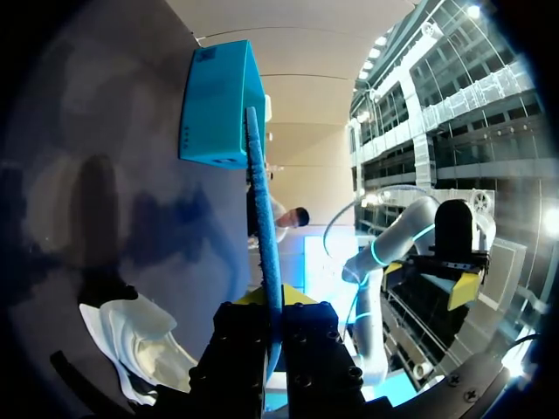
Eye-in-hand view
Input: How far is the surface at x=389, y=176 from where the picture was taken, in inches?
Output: The camera is 199.1 inches from the surface at x=389, y=176.
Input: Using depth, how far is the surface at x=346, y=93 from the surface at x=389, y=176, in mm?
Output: It's about 4100 millimeters.
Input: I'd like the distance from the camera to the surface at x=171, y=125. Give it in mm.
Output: Its depth is about 294 millimeters.
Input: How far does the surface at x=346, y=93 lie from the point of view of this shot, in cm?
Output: 195.0 centimeters, roughly.
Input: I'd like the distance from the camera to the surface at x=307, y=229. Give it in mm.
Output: That's 2323 millimeters.
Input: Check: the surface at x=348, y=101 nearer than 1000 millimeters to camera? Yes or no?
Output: no
